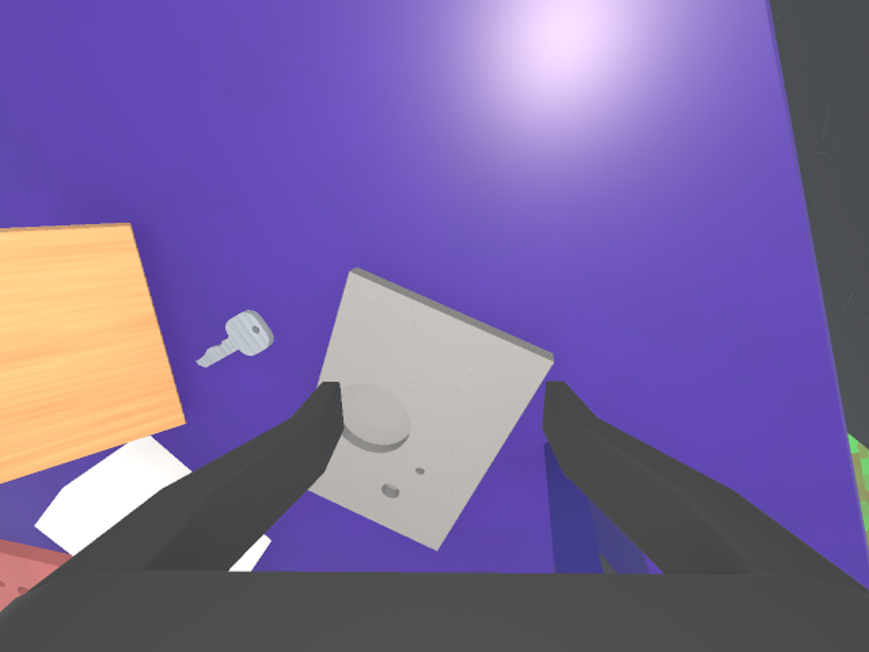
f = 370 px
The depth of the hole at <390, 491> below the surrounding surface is 0.6 centimeters.
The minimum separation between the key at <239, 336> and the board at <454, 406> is 3.0 centimeters.
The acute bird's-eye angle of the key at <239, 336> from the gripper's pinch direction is 29 deg.
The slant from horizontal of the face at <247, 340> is 0 deg.
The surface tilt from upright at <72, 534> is 90 deg.
